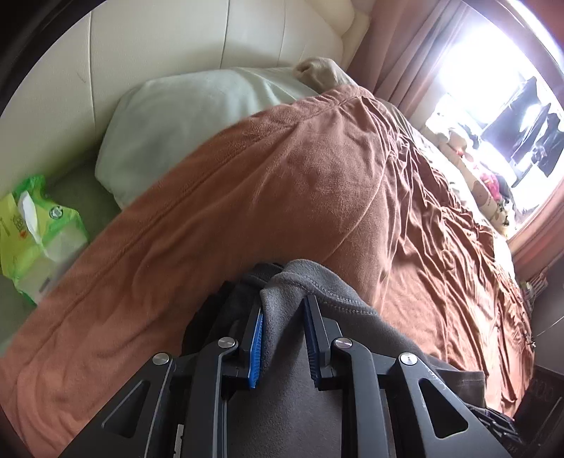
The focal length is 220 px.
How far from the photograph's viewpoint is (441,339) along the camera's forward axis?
0.266 m

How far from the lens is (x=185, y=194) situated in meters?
0.152

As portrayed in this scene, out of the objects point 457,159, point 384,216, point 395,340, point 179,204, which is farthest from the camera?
point 457,159

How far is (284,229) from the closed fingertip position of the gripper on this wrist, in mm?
58

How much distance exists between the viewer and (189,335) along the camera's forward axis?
0.129 metres

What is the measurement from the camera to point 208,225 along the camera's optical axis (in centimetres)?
15.3

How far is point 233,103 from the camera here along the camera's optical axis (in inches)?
7.23

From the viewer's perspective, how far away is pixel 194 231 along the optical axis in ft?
0.496

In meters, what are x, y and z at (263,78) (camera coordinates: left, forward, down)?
(0.028, 0.231, -0.228)

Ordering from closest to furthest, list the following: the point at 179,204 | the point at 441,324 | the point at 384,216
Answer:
the point at 179,204 < the point at 384,216 < the point at 441,324

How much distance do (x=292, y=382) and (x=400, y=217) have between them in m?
0.331

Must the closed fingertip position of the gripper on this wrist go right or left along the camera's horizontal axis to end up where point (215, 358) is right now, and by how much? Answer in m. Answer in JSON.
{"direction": "left", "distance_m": 0.025}

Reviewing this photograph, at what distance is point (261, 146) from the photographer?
16.9 cm

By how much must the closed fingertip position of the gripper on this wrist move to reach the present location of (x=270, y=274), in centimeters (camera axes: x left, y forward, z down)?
(0.8, 1.5, -1.5)

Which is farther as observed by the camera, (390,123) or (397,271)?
(390,123)

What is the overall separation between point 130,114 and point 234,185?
0.152 metres

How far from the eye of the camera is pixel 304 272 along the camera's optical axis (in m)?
0.142

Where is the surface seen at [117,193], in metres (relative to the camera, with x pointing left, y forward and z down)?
(0.166, 0.167, -0.051)

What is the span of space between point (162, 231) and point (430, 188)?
712mm

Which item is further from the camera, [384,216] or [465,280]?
[465,280]

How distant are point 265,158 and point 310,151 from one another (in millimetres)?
44

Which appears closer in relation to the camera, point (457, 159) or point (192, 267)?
point (192, 267)

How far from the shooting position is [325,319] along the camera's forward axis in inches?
3.91

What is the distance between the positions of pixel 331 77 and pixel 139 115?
1.013 ft

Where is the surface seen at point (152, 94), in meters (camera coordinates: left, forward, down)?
(0.138, 0.157, -0.159)

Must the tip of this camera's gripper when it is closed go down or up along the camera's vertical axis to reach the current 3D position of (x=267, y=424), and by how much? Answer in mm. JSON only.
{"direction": "down", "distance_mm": 53}

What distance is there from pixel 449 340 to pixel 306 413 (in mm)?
347
